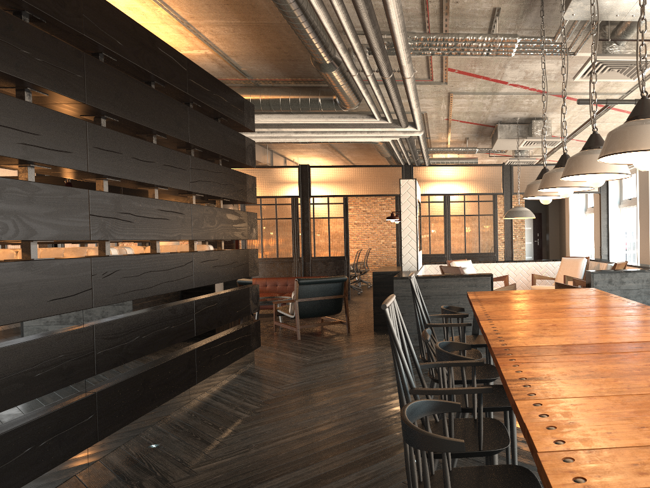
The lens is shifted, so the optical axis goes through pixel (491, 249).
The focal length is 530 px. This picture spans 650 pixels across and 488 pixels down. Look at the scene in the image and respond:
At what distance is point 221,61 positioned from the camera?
17.5 feet

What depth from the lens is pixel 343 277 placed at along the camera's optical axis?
23.6 ft

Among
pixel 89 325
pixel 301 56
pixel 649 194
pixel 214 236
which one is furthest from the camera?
pixel 649 194

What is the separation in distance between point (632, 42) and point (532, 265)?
5741mm

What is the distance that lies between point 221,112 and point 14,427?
317cm

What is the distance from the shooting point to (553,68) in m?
5.80

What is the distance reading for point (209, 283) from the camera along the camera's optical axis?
4506 millimetres

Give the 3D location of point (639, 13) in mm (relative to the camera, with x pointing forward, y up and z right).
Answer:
(3816, 1706, 1057)

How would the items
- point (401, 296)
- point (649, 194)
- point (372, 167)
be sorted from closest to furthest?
point (401, 296) → point (649, 194) → point (372, 167)

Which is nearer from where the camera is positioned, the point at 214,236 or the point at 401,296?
the point at 214,236

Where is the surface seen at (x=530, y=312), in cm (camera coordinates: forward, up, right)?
(329, -40, 24)

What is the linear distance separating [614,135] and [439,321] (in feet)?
15.2

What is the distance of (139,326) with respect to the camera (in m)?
3.47

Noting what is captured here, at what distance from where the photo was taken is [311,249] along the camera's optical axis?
11244 mm

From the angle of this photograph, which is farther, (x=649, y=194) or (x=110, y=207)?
(x=649, y=194)

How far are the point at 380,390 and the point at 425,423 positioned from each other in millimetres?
2823

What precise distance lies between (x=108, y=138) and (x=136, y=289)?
963mm

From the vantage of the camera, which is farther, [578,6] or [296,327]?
[296,327]

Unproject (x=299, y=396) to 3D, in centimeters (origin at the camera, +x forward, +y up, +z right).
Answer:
(431, -120, -157)

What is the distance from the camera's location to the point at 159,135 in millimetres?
3878

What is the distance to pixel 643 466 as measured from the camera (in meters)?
1.08

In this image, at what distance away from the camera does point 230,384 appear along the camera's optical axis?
475cm

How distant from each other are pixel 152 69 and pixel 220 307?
80.9 inches
